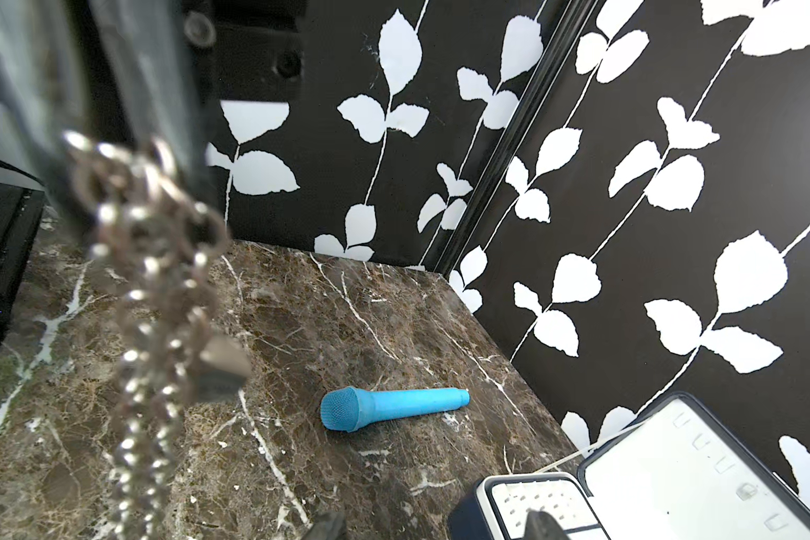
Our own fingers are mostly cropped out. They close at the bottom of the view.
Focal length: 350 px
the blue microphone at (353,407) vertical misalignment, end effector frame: down: 16.9 cm
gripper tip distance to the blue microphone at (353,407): 31.8 cm
